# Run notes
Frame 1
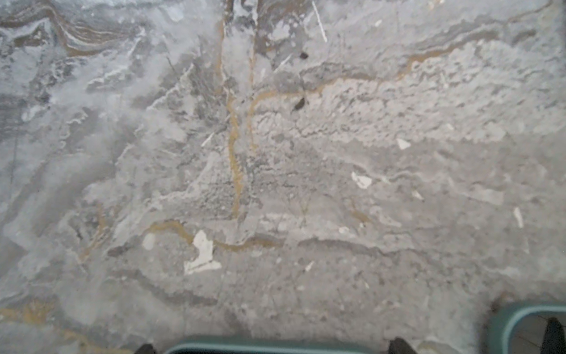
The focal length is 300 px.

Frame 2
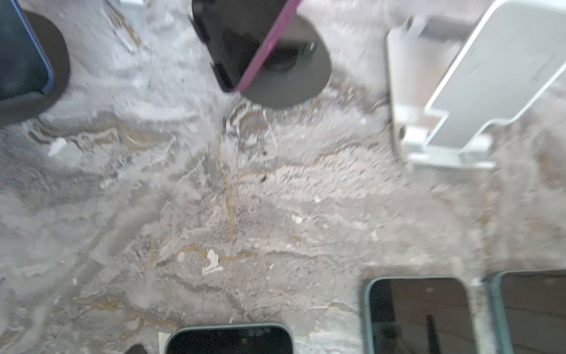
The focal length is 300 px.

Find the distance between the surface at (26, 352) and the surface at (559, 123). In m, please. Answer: 0.413 m
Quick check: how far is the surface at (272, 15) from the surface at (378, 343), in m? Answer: 0.179 m
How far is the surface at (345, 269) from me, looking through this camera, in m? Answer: 0.196 m
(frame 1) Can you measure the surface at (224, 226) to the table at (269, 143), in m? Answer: 0.032 m
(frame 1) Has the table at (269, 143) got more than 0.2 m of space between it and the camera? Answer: no
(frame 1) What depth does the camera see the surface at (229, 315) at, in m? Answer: 0.098 m
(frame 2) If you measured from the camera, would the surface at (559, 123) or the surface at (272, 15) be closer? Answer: the surface at (272, 15)
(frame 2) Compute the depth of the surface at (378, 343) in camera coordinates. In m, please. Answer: 0.177 m
